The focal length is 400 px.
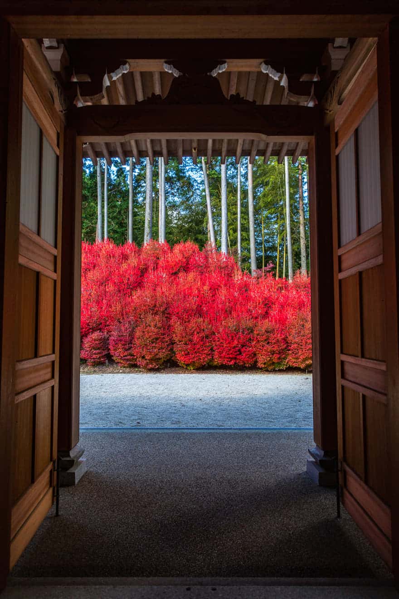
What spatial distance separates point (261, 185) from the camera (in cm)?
1375

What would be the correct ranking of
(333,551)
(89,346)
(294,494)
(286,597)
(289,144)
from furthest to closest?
1. (89,346)
2. (289,144)
3. (294,494)
4. (333,551)
5. (286,597)

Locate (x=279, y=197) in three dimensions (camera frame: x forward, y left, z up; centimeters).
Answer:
(1317, -268, 339)

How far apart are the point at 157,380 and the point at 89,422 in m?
2.82

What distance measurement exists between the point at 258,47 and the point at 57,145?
1207 millimetres

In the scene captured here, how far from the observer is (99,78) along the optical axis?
2.21m

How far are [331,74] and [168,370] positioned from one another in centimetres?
606

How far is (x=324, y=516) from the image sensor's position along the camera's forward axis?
1.80 meters

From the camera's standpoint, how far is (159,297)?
7.55 m

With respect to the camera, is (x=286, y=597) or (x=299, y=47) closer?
(x=286, y=597)

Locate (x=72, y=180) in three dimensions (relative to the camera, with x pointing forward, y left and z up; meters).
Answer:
(2.31, 0.74, 0.69)

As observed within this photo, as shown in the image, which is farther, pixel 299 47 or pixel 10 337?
pixel 299 47

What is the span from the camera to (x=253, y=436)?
3.14m

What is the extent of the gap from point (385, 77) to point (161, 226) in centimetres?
963

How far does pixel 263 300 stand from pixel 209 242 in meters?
2.30

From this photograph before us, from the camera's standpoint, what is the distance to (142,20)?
1362 millimetres

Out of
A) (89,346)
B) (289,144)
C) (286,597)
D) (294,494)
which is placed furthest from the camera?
(89,346)

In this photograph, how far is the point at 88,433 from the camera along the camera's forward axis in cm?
324

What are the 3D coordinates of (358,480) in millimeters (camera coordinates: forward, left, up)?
(1722, -693, -788)

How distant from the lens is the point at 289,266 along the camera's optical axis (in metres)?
11.4

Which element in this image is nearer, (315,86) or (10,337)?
(10,337)

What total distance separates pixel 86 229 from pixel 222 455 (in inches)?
467

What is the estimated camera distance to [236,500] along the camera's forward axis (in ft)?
6.45
